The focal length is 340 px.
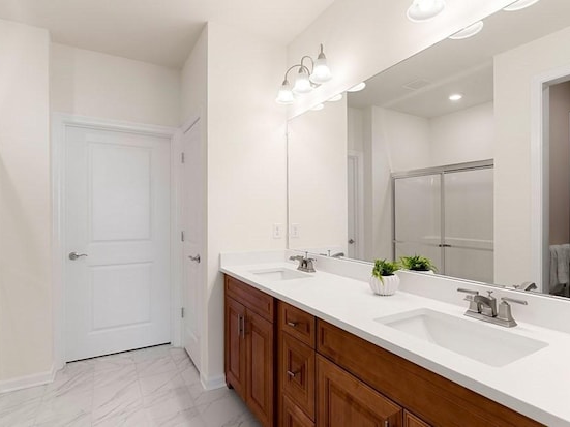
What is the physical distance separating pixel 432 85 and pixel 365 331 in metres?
1.23

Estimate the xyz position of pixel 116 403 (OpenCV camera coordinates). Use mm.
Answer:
(-1107, 1252, 2234)

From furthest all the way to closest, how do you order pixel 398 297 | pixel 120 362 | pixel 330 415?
pixel 120 362 > pixel 398 297 > pixel 330 415

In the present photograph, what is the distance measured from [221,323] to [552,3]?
96.1 inches

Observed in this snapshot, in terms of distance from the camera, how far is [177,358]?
2939 mm

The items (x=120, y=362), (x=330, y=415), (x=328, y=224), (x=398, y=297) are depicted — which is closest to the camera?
(x=330, y=415)

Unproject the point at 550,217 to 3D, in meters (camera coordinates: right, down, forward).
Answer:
(0.92, 0.01, 1.14)

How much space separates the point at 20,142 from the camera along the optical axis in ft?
8.20

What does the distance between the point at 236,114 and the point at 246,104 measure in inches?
4.7

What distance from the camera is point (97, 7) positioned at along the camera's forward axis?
229 cm

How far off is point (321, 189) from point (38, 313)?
2.30 meters

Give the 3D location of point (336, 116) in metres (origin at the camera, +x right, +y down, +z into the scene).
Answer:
(0.35, -0.65, 2.25)

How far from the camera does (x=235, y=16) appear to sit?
2.35 metres

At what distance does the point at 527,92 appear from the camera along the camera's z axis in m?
1.21

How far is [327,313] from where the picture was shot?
1273 mm

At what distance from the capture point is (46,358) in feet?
8.38

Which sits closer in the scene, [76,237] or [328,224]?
[328,224]

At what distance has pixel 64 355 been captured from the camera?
282 centimetres

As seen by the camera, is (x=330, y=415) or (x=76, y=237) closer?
(x=330, y=415)

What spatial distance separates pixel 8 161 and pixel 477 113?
3.00 metres

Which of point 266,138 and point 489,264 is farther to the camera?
point 266,138

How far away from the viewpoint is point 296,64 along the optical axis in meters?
2.62

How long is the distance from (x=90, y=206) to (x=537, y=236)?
3155 millimetres
